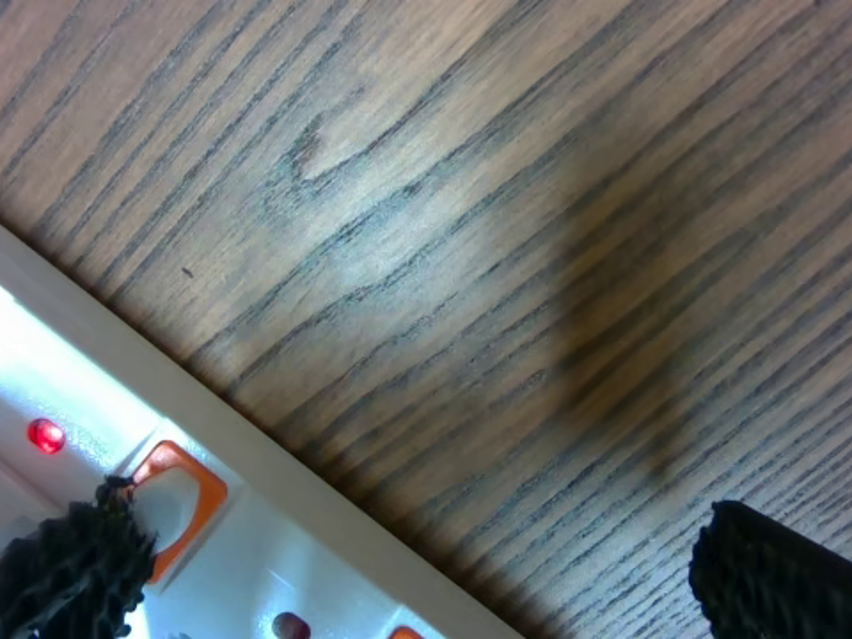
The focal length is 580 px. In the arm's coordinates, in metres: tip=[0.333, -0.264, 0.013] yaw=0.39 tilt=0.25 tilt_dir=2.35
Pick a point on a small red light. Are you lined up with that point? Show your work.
Small red light: at (47, 433)
Going straight down, the gripper lands at: (440, 466)
Gap right in the picture ≈ -0.067 m
Gap up in the picture ≈ 0.013 m
Picture right, in the arm's axes = (cos(yaw), sin(yaw)) = (cos(0.39), sin(0.39)) = (0.925, 0.380)
Picture up, in the arm's axes = (-sin(yaw), cos(yaw)) = (-0.380, 0.925)
Move = gap right × picture right + gap up × picture up = -0.067 × (0.925, 0.380) + 0.013 × (-0.380, 0.925) = (-0.067, -0.013) m
New position = tip + move = (0.333, -0.264) + (-0.067, -0.013) = (0.266, -0.277) m
Distance to move = √((-0.067)² + (-0.013)²) = 0.068 m
Lined up (within 0.02 m)? 0.068 ≥ 0.02, so no
